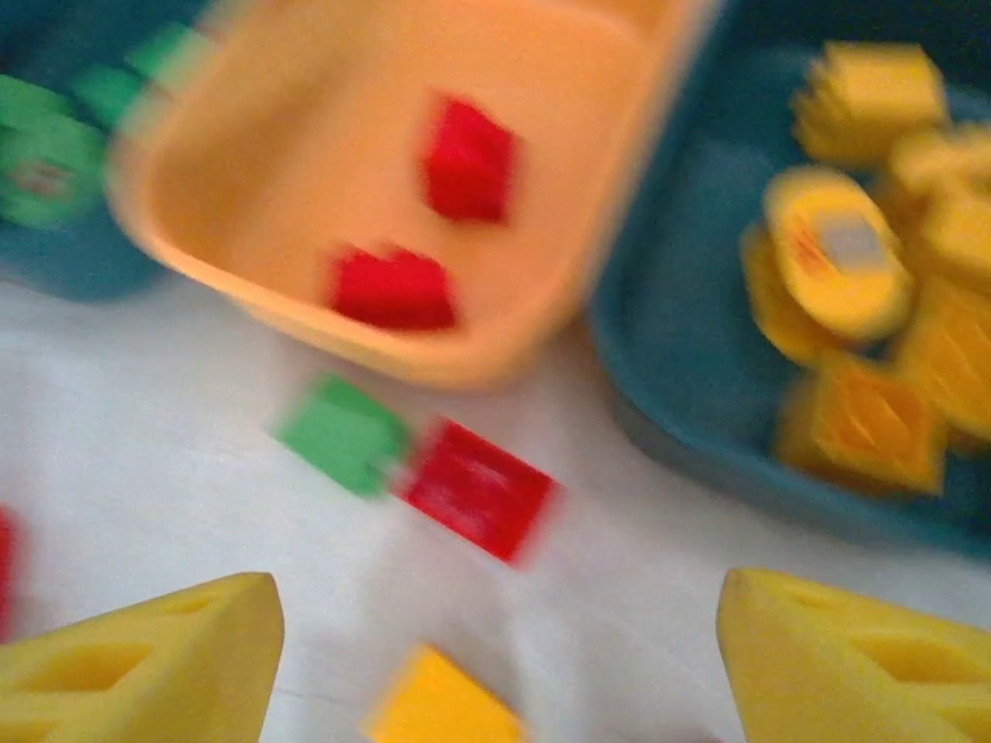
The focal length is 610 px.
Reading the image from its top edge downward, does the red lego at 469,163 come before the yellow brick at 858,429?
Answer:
yes
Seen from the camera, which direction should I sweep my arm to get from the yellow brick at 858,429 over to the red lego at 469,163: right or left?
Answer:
left
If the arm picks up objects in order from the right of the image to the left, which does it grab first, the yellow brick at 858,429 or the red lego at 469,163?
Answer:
the yellow brick
